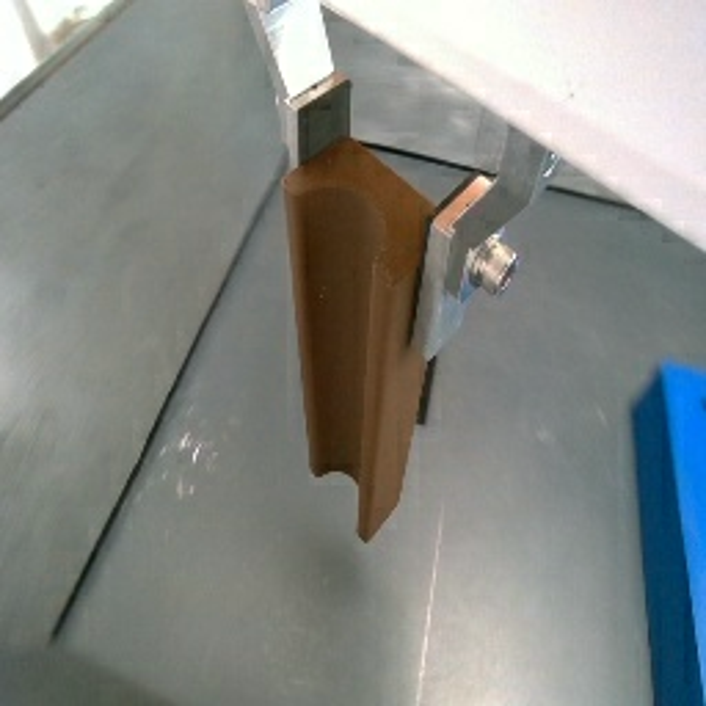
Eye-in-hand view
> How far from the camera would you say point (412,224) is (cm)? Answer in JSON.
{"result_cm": 13}
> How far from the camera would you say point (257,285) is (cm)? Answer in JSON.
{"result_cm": 46}
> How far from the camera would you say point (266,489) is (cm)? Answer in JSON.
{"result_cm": 35}
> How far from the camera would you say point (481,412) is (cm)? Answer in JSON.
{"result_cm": 38}
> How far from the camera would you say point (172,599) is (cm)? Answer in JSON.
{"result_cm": 32}
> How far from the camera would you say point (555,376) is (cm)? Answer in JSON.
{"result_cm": 40}
